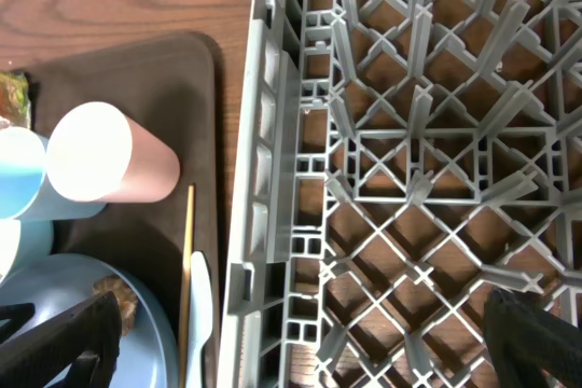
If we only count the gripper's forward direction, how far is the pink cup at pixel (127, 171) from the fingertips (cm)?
Roughly 16.4 cm.
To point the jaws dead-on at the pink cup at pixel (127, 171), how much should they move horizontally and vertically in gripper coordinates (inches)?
5.1 in left and 0.8 in down.
